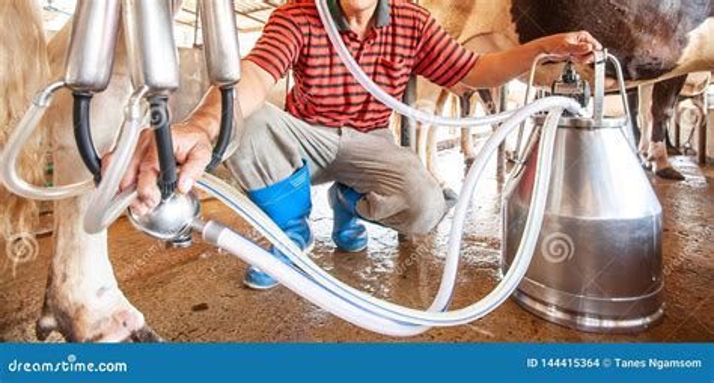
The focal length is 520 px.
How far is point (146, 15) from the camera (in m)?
0.603
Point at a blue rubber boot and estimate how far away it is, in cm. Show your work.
Position in the image: (285, 217)
Endpoints: (262, 288), (305, 165)
Span in the image = sqrt((305 - 262)^2 + (288 - 165)^2) = 130 px
True span ≈ 34.2 cm
Distance = focal length * true span / span in the image = 520 * 34.2 / 130 = 136.8 cm
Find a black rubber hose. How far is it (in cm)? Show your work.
Position in the image: (163, 145)
Endpoints: (158, 97), (169, 196)
Span in the image = sqrt((169 - 158)^2 + (196 - 97)^2) = 100 px
True span ≈ 12.0 cm
Distance = focal length * true span / span in the image = 520 * 12.0 / 100 = 62.4 cm
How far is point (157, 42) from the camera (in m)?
0.605
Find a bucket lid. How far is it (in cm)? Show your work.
Position in the image: (585, 122)
Endpoints: (533, 119), (625, 124)
Span in the image = sqrt((625 - 533)^2 + (124 - 119)^2) = 92 px
True span ≈ 20.0 cm
Distance = focal length * true span / span in the image = 520 * 20.0 / 92 = 113.0 cm
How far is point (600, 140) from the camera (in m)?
1.117
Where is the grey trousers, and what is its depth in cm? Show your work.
Position in the image: (341, 165)
Endpoints: (243, 133), (445, 202)
Span in the image = sqrt((445 - 243)^2 + (202 - 133)^2) = 213 px
True span ≈ 58.2 cm
Distance = focal length * true span / span in the image = 520 * 58.2 / 213 = 142.1 cm
